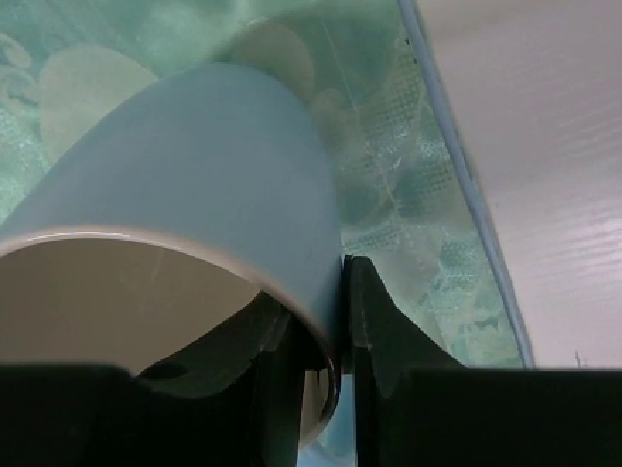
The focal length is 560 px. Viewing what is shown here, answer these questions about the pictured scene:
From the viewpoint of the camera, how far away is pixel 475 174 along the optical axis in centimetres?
20.6

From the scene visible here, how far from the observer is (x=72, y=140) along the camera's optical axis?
23.1 centimetres

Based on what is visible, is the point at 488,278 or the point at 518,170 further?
the point at 488,278

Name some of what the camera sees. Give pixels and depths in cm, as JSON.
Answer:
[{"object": "mat", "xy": [424, 187], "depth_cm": 21.0}, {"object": "cup", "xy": [170, 217], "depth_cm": 10.3}]

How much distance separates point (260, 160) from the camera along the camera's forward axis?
132 millimetres

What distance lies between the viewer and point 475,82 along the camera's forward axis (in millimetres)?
191

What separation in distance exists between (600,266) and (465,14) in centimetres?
11.1

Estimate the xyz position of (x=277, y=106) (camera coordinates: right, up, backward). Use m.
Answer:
(-0.010, 0.040, -0.173)

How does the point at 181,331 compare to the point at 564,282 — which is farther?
the point at 564,282

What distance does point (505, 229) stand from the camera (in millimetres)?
213

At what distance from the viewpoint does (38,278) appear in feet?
0.460

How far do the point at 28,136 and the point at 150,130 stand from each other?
0.130 m

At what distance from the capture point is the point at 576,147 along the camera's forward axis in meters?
0.194

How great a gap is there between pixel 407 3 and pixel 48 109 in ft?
0.484

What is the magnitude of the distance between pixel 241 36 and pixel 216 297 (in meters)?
0.096

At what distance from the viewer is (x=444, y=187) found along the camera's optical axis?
20.9 cm

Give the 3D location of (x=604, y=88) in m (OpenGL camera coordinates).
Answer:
(0.102, 0.050, -0.183)

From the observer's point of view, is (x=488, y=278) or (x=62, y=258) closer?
(x=62, y=258)
